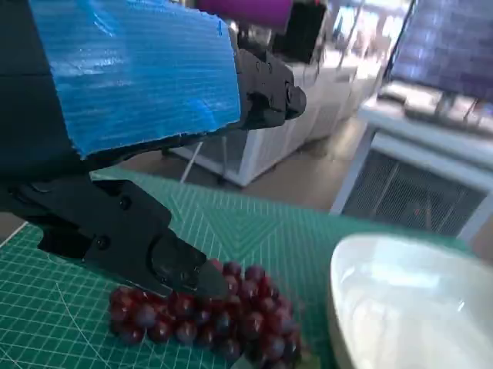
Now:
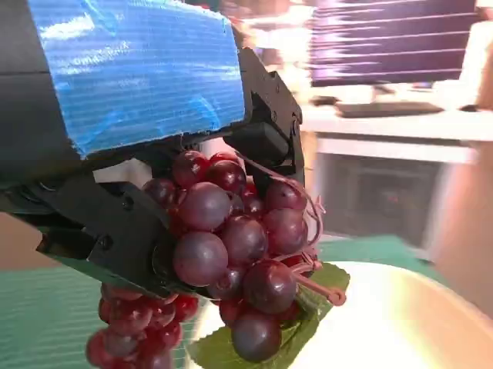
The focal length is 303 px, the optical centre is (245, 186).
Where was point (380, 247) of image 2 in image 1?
[450, 246]
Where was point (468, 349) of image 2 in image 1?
out of view
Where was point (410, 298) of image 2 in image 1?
out of view
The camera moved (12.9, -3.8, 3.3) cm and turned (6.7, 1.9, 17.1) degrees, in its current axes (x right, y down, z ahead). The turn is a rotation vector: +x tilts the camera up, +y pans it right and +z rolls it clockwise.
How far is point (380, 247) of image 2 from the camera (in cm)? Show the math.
Same point in image 1: (450, 246)
Lens distortion: small
Without the rotation = (450, 246) rotated by (-6.7, -1.9, -17.1) degrees = (453, 219)
Shift in x = 453 - 380 = 73 px
Pixels from centre = 453 - 245 = 208 px
Depth = (focal length · move right - pixels from centre · move ahead) / shift = (303 · 12.9 - 208 · 3.3) / 73 = (3908.7 - 686.4) / 73 = 3222.3 / 73 = 44.1 cm
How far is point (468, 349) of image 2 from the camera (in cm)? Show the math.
Same point in image 1: out of view, so can't triangulate
Depth ≈ 23.9 cm
